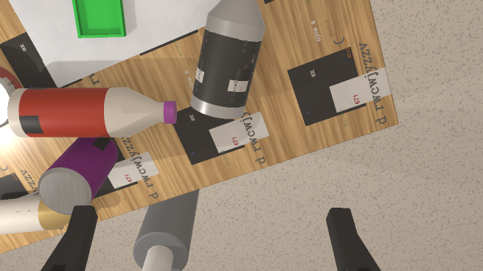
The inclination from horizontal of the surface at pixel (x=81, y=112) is 20°.
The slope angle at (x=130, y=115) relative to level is 28°.
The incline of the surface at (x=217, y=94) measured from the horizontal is 7°.
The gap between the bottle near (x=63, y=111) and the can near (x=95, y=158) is 0.006 metres.
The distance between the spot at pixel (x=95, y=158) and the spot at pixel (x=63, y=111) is 0.072 metres.
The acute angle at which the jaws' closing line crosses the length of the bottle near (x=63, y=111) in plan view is 2°.
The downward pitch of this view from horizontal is 68°.
